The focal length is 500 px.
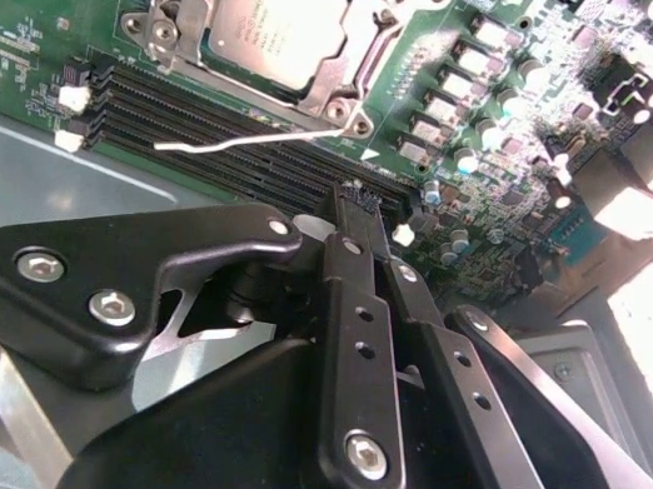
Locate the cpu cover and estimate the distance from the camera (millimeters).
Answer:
(253, 80), 189 millimeters

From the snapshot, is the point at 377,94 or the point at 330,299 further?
the point at 377,94

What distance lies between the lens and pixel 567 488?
8.7cm

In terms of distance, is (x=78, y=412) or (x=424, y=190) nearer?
(x=78, y=412)

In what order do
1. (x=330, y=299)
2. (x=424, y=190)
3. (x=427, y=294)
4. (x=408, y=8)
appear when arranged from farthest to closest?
(x=424, y=190) > (x=408, y=8) > (x=427, y=294) > (x=330, y=299)

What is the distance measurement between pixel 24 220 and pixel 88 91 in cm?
5.4

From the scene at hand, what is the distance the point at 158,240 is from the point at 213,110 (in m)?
0.121

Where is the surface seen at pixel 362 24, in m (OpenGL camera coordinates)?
(0.012, 0.075, -0.167)

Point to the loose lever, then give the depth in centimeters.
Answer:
[233,143], 20.4 centimeters

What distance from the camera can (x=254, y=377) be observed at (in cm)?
7.7

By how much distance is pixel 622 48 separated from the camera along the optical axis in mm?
175

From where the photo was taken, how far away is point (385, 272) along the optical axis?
0.129 m

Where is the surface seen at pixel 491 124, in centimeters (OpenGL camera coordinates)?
(6.3, 4.6, -19.1)

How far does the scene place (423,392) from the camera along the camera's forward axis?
92mm

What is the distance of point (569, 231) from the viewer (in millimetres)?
223

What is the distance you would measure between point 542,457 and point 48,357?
8.8 centimetres

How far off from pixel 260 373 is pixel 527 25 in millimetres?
156

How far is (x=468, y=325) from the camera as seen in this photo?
11.8cm

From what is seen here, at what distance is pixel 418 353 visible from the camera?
0.326ft
